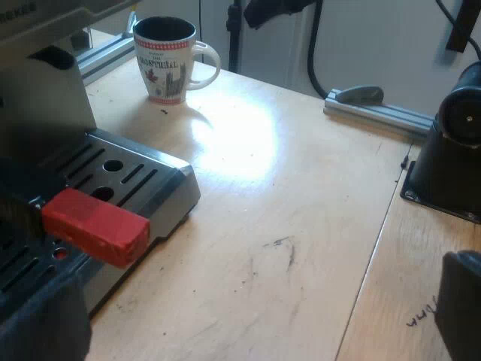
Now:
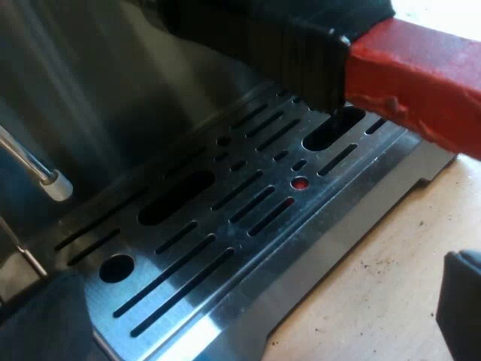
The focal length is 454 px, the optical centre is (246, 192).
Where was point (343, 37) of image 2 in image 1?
[36, 205]
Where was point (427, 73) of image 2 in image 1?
[77, 225]
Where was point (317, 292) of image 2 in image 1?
hidden
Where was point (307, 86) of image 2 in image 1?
[24, 224]
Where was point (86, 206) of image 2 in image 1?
out of view
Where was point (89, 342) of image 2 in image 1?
on the gripper
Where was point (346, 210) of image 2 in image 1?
[97, 270]
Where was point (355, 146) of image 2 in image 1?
hidden
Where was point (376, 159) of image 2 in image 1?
hidden
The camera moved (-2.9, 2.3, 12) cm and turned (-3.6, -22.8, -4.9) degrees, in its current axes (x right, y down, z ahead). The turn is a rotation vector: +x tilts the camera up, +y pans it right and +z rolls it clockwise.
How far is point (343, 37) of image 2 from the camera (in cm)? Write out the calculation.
Same point in image 1: (36, 205)
Lens distortion: small
Corrected for the turn = (36, 205) rotated by (3.6, 22.8, 4.9) degrees = (231, 167)
Parallax in y = 167 − 37 = 130 px
Pixels from centre = 167 − 192 = -25 px
Depth = (focal length × move down − pixels from centre × move ahead) / parallax = (454 × 2.3 − (-25) × 12) / 130 = (1044.2 − (-300)) / 130 = 1344.2 / 130 = 10.3 cm
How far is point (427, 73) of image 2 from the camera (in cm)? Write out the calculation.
Same point in image 1: (77, 225)
Lens distortion: small
Corrected for the turn = (77, 225) rotated by (3.6, 22.8, 4.9) degrees = (264, 189)
Parallax in x = 264 − 427 = -163 px
Pixels from centre = 264 − 246 = 18 px
Depth = (focal length × move right − pixels from centre × move ahead) / parallax = (454 × (-2.9) − 18 × 12) / (-163) = (-1316.6 − 216) / (-163) = -1532.6 / (-163) = 9.4 cm
